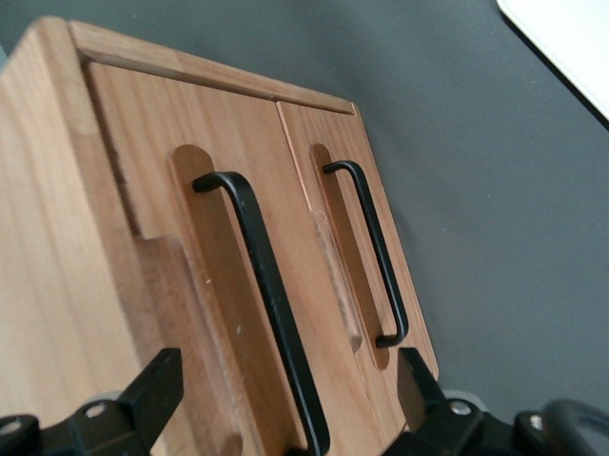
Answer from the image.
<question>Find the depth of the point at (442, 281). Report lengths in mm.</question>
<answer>415</answer>
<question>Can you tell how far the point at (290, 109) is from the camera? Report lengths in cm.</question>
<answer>29.9</answer>
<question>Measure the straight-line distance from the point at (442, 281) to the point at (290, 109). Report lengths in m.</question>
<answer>0.256</answer>
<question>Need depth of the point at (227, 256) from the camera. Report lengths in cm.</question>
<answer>20.5</answer>
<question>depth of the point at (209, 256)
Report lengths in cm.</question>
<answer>19.5</answer>
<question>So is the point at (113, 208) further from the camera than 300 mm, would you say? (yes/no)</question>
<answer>No</answer>
